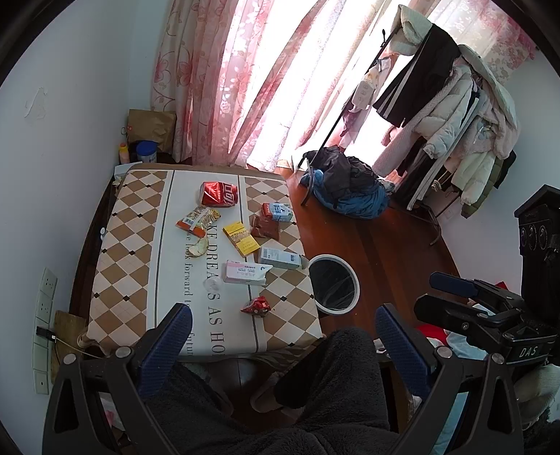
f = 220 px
(1) What is the depth separation between the crumpled red wrapper at 255,306 and the crushed red can at 219,194, the farther of the two?
Solution: Close to 0.146 m.
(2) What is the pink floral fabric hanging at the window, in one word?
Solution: Curtain
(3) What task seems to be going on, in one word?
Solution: Tidying
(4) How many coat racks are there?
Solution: One
(5) What's the z-distance of the low table at 121,270 from the camera?
Solution: Estimated at 0.432 m.
